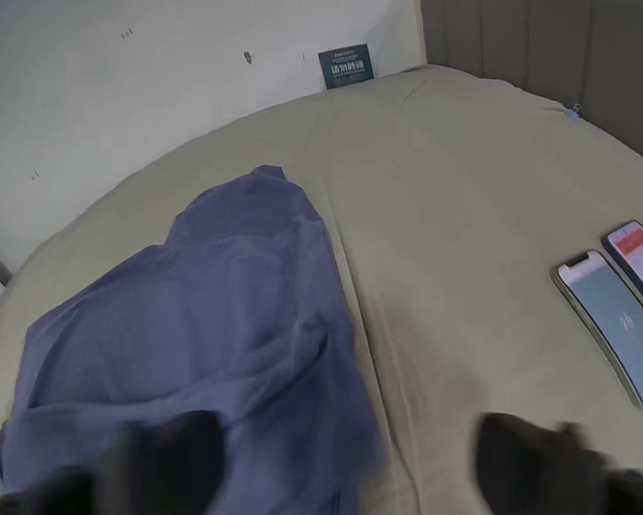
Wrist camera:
### Which has the larger distance to the camera, point (184,168) or point (321,460)?
Point (184,168)

### Any idea how far point (268,376) is from point (425,162)?
0.295 m

### Report the depth value at point (322,329).
0.188 m

### For point (133,117) and point (268,376), whose distance to the camera is larger?
Point (133,117)

### Can you tell how far point (188,178) is from the camera?
0.519 m

### Quick one: depth of point (425,162)?
0.318 m

### For the log: distance between point (188,178) and point (184,168)?
0.104 m

